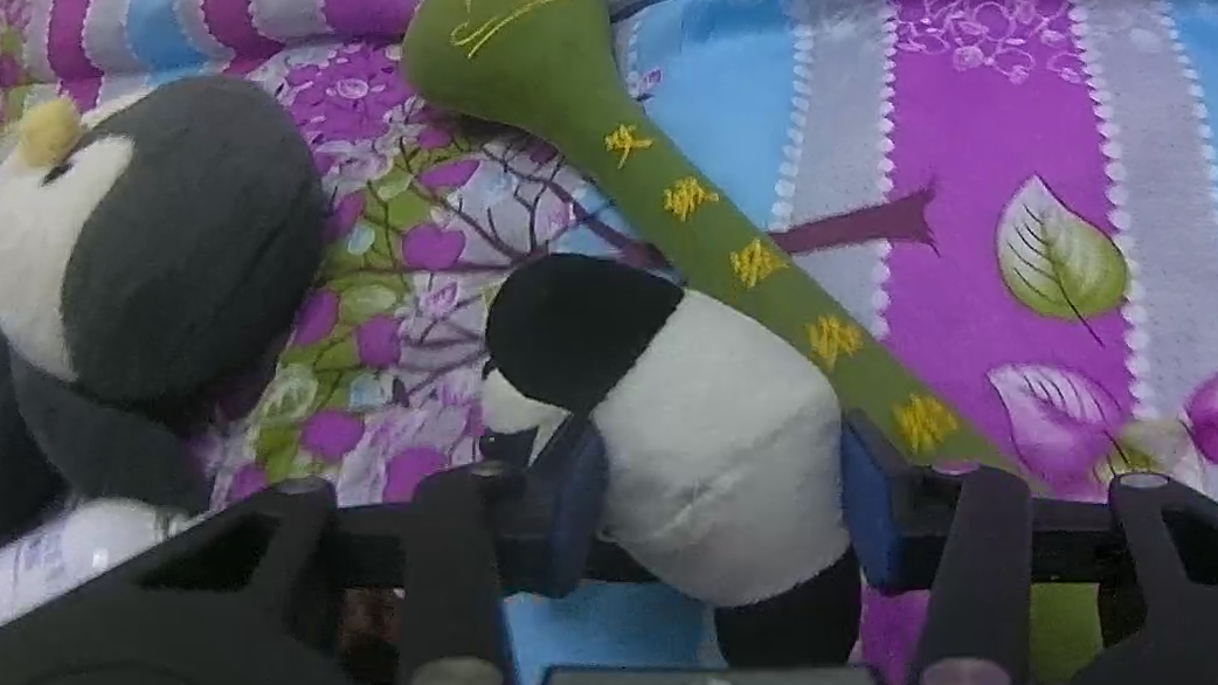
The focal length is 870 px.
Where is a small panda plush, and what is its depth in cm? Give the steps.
Pixel: (722, 431)
Edge pixels: (611, 539), (793, 349)
Apparent span = sqrt((793 - 611)**2 + (539 - 349)**2) = 263 px
Actual span ~ 4.5 cm
Depth = focal length * actual span / apparent span = 870 * 4.5 / 263 = 14.9 cm
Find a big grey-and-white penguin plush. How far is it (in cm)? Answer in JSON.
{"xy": [151, 236], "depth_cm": 26.3}
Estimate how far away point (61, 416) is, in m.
0.26
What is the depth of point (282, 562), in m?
0.08
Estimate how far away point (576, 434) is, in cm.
13.2
